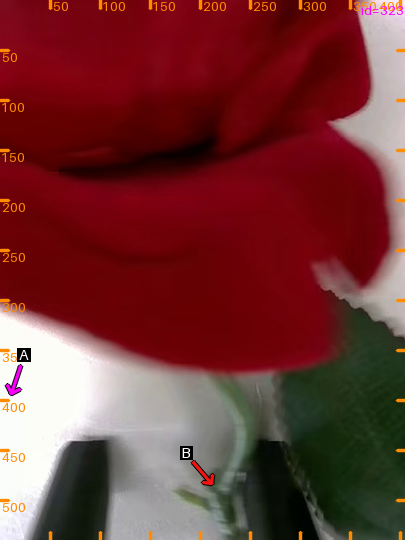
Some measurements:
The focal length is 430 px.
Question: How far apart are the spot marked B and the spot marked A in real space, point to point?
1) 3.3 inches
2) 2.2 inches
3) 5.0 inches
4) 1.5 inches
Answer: 2

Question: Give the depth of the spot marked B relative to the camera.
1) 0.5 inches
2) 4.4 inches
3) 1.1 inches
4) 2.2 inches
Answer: 2

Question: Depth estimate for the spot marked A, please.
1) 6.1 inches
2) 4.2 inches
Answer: 2

